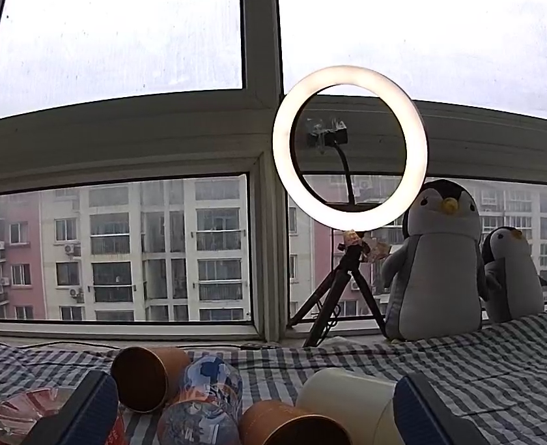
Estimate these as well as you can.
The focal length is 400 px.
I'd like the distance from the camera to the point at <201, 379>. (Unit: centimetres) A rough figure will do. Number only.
33

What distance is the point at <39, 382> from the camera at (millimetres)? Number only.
436

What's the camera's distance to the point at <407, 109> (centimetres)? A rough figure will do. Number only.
52

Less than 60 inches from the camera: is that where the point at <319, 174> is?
Yes

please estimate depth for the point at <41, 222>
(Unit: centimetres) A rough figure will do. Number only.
73

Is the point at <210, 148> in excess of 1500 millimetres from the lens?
No

